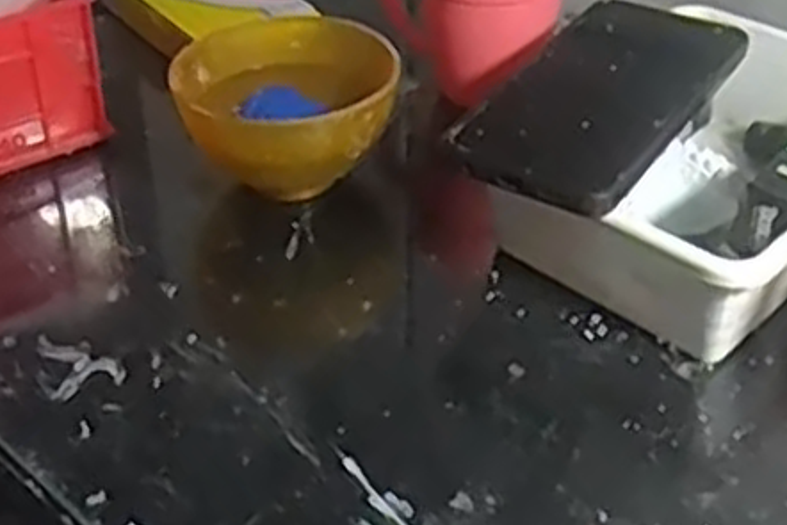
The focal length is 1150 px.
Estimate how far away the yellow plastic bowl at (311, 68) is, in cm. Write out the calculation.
Edge pixels: (167, 78), (401, 78)
Real span ~ 11.8 cm
Span in the image = 401 - 167 = 234 px
Depth = focal length * real span / span in the image = 1150 * 11.8 / 234 = 58.0 cm
